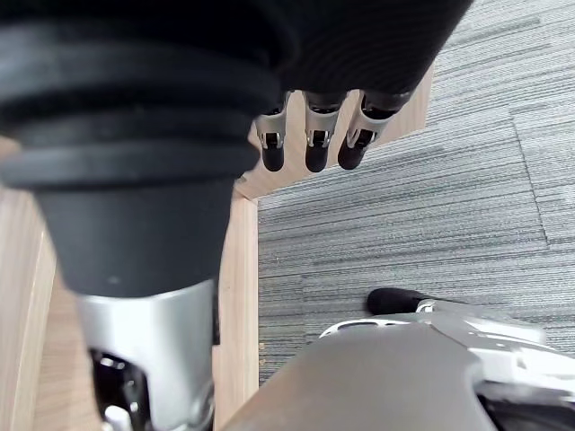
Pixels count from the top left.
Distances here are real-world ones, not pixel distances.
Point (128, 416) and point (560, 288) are 68.8 cm apart.
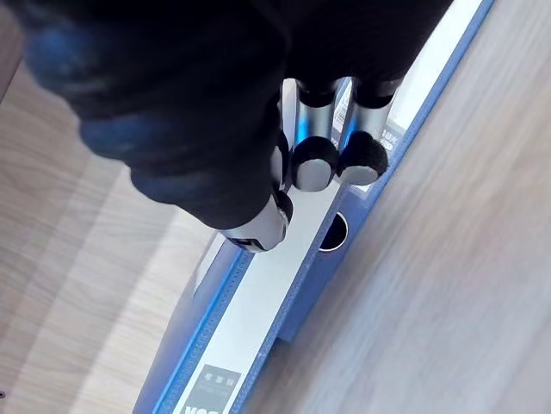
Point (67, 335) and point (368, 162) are 49.6 cm apart.
